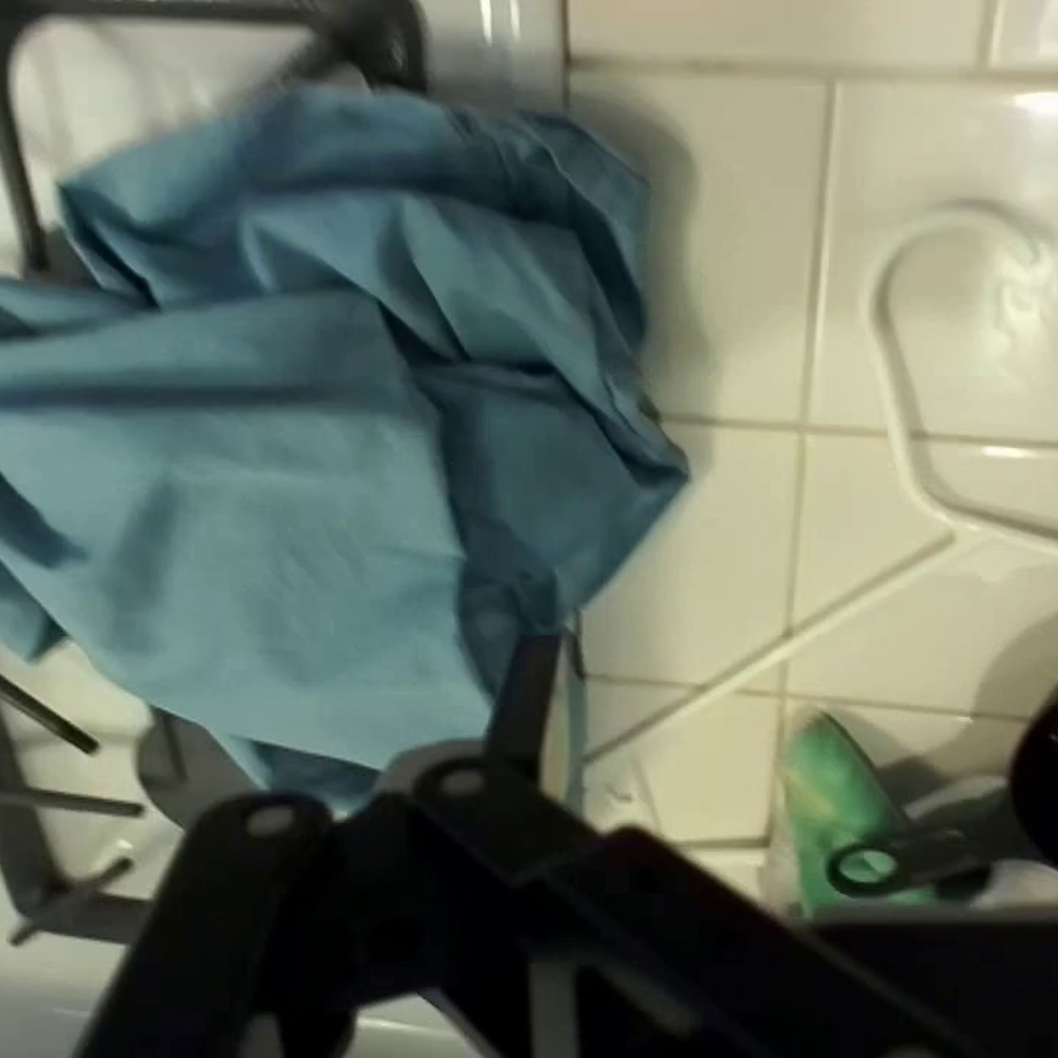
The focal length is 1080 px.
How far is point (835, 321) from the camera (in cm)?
34.9
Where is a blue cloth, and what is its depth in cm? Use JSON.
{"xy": [282, 465], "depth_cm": 31.9}
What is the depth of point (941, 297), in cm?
34.0
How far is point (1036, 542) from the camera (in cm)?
37.0
